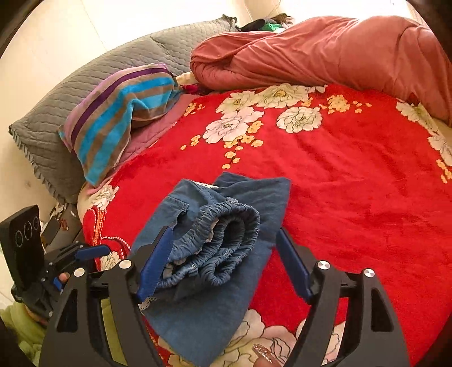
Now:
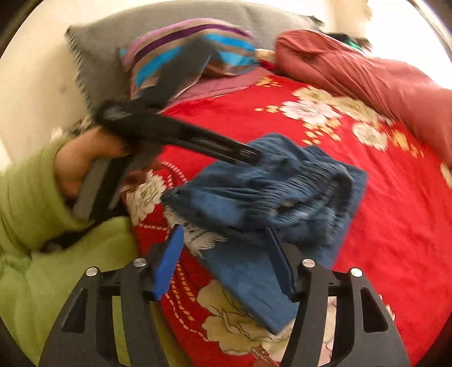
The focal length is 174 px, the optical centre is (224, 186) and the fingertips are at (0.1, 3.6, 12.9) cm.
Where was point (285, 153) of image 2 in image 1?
[184, 205]
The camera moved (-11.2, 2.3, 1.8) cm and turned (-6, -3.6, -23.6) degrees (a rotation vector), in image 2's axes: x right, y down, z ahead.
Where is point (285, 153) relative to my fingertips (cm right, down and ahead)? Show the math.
Match in image 1: (184, 205)
Lens distortion: small
Without the rotation = (184, 205) rotated by (6, 3.6, 23.6) degrees = (195, 172)
Shift in x = 195 - 285 = -90 px
Pixels from centre = 195 - 224 = -29 px
Depth = (focal length * move right - pixels from centre * move ahead) / shift = (174 * (-11.2) - (-29) * 1.8) / (-90) = (-1948.8 - (-52.2)) / (-90) = -1896.6 / (-90) = 21.1 cm
Right of the camera ≈ 7.8 cm
Down from the camera ≈ -4.2 cm
From the fingertips = (right, down, depth) - fingertips = (7.8, -4.2, 21.1) - (0.1, 3.6, 12.9) = (7.7, -7.8, 8.2) cm
Between the fingers? no
